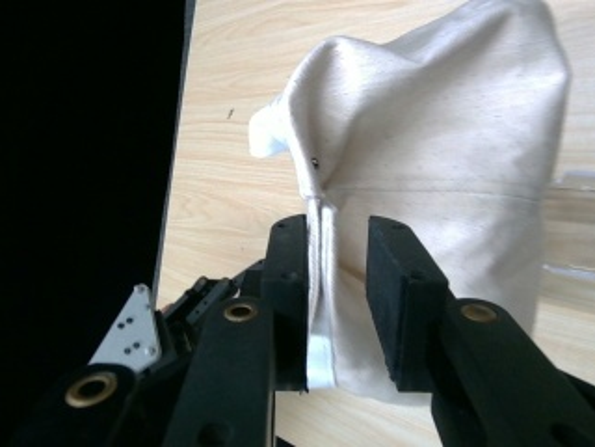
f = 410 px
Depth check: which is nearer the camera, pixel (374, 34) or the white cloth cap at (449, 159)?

The white cloth cap at (449, 159).

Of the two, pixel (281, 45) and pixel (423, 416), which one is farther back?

Pixel (281, 45).

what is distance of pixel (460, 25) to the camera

14.7 cm.

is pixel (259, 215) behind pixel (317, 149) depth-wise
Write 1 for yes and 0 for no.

1

